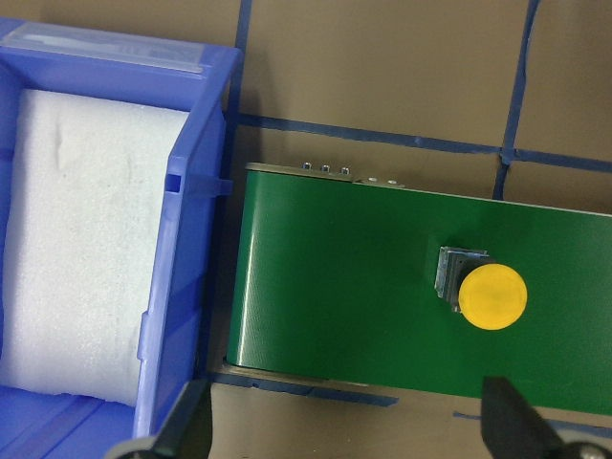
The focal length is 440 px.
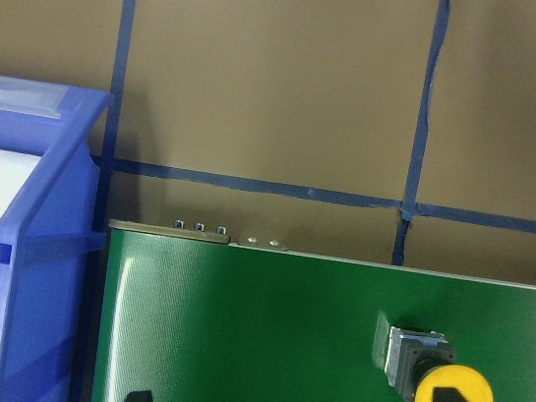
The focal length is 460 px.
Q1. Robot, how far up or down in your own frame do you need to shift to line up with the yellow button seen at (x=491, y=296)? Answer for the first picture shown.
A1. 0.7 centimetres up

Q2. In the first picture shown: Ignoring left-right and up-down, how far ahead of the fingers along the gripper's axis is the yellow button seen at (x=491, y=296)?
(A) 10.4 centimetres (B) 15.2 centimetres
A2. (A)

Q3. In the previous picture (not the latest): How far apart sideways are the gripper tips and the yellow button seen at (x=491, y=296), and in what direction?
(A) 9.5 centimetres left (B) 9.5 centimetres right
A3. (B)

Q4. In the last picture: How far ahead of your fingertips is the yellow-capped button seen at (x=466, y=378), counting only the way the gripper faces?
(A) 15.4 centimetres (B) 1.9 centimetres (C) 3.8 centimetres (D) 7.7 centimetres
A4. (D)

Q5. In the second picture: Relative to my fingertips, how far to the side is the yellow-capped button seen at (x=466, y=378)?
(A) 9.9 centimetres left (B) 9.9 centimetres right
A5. (B)

